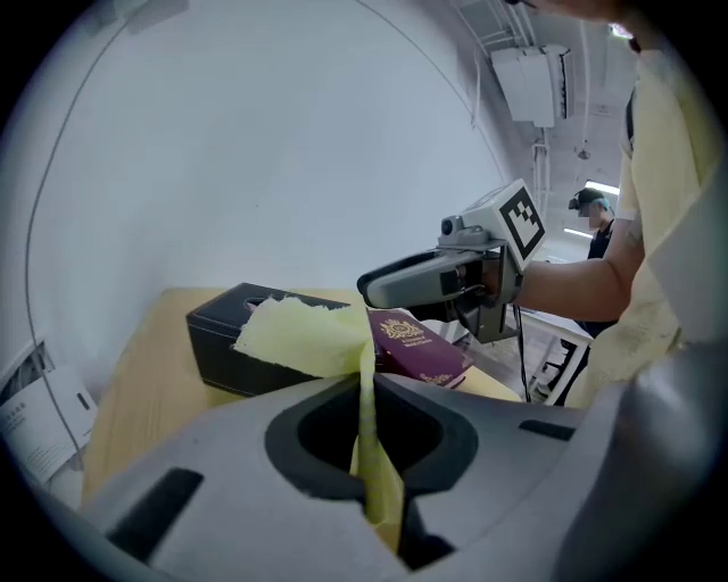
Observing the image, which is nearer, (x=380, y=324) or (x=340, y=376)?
(x=340, y=376)

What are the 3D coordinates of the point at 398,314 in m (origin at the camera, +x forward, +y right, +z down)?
(0.411, 0.084, 0.060)

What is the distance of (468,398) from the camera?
0.064 metres

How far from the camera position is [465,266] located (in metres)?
0.133

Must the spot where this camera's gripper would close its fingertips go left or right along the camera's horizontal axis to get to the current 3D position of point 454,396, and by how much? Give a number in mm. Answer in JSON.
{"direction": "right", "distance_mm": 35}

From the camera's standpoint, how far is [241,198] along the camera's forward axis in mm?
356

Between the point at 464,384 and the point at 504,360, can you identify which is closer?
the point at 464,384

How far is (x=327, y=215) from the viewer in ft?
1.692

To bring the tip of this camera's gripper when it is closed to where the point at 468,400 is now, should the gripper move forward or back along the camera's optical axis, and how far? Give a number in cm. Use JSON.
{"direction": "back", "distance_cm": 4.8}

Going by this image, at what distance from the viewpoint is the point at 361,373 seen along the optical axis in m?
0.098

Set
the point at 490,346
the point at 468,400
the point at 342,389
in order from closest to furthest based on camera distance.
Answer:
1. the point at 468,400
2. the point at 342,389
3. the point at 490,346

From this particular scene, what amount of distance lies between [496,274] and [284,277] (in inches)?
20.29

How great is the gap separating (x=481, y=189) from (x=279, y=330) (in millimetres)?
1752

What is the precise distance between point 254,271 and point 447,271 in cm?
48.9

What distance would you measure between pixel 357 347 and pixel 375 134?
28.88 inches

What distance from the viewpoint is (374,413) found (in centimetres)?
8.7

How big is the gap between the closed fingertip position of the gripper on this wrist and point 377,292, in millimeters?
57

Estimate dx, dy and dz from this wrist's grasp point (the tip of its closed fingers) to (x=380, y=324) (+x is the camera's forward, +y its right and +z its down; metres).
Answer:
(0.227, 0.025, 0.016)

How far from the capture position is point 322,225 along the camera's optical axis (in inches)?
20.42

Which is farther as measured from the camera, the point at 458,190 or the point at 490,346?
the point at 490,346

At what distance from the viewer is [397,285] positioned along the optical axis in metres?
0.132

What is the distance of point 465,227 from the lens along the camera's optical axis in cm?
16.8

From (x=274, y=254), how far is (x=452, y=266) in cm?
47.3

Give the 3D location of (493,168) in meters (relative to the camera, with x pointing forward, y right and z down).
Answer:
(1.271, 1.300, -1.223)

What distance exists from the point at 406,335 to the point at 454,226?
21.5cm

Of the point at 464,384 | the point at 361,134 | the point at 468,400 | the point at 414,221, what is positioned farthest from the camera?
the point at 414,221

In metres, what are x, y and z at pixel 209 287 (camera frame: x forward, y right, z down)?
(0.371, -0.414, -0.008)
